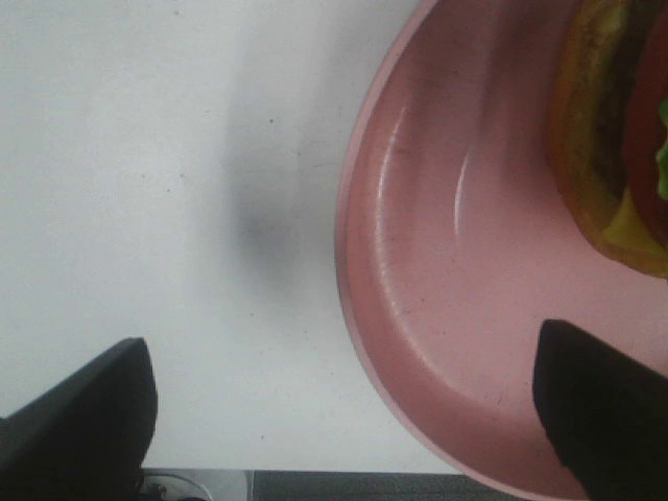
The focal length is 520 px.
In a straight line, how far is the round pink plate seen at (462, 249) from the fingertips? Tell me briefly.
8.4 cm away.
